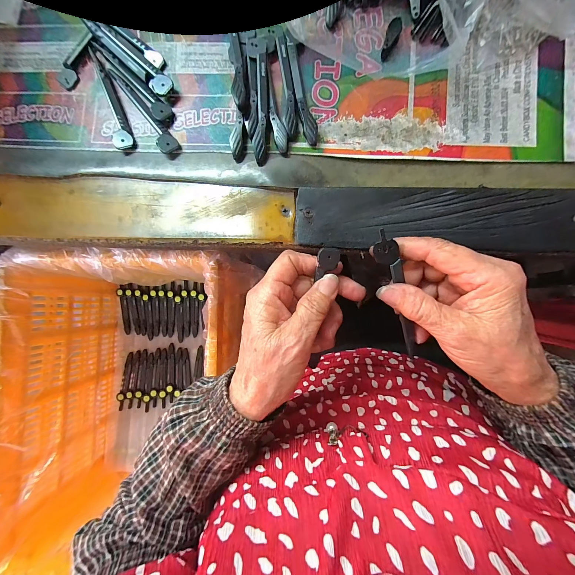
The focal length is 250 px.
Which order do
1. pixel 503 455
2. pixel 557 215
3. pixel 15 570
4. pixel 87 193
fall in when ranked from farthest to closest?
pixel 15 570 → pixel 87 193 → pixel 557 215 → pixel 503 455

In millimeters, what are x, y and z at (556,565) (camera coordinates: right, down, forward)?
(134, 138, 125)

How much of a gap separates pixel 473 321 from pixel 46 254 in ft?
1.737

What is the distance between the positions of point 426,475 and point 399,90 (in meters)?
0.296

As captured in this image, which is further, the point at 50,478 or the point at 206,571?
the point at 50,478

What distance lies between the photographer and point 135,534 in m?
0.205

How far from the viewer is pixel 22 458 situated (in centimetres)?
41.0

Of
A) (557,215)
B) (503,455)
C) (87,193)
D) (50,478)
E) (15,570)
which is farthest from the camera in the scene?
(50,478)

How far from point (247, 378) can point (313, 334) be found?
5.3cm

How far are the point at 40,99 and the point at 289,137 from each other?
245 mm

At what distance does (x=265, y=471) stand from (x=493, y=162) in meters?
0.311

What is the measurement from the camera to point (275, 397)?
168mm

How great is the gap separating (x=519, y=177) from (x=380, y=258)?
14.4 centimetres

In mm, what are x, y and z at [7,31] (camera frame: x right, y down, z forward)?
(-273, -250, 245)

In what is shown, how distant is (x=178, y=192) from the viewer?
0.224m

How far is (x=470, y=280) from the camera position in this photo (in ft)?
0.519

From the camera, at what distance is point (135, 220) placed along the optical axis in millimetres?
225

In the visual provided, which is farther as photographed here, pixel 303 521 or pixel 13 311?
pixel 13 311

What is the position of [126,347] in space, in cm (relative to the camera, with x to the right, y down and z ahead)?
(-38.5, 14.3, 60.3)

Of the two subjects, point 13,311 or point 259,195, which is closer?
point 259,195

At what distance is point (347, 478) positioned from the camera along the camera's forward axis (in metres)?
0.171

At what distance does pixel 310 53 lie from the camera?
222 millimetres

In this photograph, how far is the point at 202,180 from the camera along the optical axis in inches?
8.64
